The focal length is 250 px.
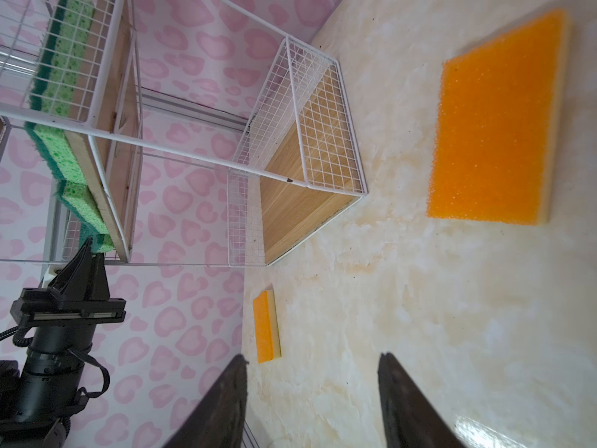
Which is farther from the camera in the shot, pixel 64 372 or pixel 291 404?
pixel 291 404

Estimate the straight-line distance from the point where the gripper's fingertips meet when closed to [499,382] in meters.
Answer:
0.155

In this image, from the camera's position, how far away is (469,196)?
0.168 metres

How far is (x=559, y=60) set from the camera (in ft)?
0.441

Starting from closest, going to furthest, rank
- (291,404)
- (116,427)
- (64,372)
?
1. (64,372)
2. (291,404)
3. (116,427)

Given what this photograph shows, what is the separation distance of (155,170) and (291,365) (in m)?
0.567

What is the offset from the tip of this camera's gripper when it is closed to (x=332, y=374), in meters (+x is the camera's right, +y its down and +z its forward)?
(0.040, 0.130, 0.225)

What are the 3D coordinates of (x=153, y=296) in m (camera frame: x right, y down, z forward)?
(-0.367, 0.172, 0.657)

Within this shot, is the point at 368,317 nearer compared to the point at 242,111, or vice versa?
the point at 368,317

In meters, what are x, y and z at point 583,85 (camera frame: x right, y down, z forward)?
(0.163, -0.074, 0.135)

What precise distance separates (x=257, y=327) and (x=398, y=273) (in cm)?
35.8

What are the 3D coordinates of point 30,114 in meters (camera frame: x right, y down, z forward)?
(-0.156, -0.060, 0.155)

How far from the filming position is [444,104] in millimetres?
188

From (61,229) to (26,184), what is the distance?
4.59 inches

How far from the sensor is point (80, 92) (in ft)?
0.581

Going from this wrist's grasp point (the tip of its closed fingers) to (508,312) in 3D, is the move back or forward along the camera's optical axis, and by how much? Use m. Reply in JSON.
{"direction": "forward", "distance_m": 0.065}

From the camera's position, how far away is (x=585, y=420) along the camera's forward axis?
0.126 metres

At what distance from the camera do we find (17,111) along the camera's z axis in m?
0.152

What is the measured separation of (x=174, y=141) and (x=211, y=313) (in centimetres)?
45.5

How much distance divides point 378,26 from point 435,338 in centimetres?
31.5

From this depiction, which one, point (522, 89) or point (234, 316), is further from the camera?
point (234, 316)

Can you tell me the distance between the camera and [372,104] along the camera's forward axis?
0.287 m

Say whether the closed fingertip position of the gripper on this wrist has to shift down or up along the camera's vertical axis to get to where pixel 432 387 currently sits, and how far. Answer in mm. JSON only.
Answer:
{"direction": "down", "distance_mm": 76}

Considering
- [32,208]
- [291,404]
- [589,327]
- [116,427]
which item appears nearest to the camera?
[589,327]

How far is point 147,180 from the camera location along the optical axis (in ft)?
2.188

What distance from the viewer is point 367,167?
11.26 inches

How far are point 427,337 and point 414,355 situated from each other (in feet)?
0.070
